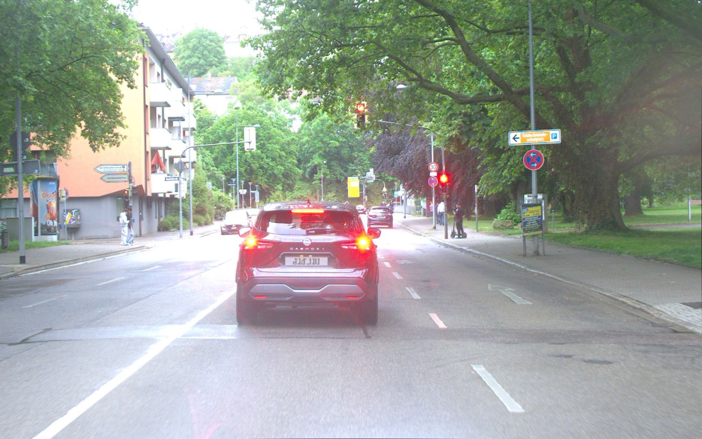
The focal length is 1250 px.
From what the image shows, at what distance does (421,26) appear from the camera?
165 ft

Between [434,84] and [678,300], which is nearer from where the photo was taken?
[678,300]

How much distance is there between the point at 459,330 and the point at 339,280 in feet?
5.97

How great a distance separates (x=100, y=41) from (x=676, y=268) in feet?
71.2

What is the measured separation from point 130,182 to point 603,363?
60264 millimetres

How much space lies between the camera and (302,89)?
47.3 meters

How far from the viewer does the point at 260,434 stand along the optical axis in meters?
8.46

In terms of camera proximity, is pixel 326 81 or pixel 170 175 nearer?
pixel 326 81

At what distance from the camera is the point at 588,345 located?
568 inches

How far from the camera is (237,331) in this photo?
15.3 metres

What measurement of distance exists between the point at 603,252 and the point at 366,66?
53.3 feet

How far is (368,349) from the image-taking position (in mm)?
13418

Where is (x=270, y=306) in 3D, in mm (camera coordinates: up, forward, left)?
(-1097, 15239, 946)

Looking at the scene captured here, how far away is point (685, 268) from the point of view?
1068 inches

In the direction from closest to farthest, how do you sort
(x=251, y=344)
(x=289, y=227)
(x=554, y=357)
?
(x=554, y=357) < (x=251, y=344) < (x=289, y=227)

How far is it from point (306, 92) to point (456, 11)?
7753 millimetres

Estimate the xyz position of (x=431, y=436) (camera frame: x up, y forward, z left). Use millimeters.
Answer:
(-1475, 8382, -554)

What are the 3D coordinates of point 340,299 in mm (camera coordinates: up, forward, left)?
(-1013, 15168, 104)

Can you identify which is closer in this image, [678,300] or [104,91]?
[678,300]

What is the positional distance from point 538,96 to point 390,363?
39.3m

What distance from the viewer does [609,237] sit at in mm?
44417

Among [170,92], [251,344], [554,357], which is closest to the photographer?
[554,357]

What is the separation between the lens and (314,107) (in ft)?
160
